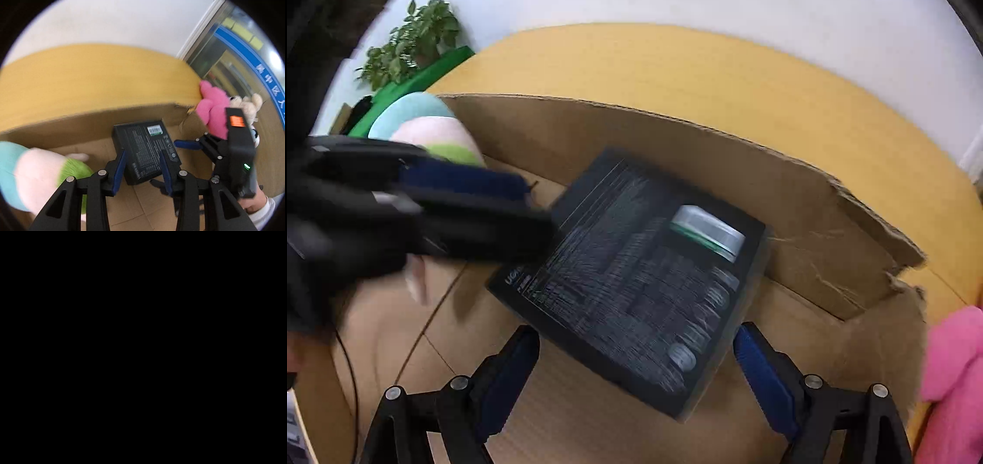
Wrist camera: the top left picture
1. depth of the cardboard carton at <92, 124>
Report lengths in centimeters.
about 16.4 centimeters
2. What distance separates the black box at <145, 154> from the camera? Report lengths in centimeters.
about 17.5 centimeters
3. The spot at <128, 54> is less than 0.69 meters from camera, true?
yes
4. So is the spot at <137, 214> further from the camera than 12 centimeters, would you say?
yes
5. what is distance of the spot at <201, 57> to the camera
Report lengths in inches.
about 25.8 inches
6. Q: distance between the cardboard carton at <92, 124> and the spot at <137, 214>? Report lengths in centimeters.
about 18.2 centimeters
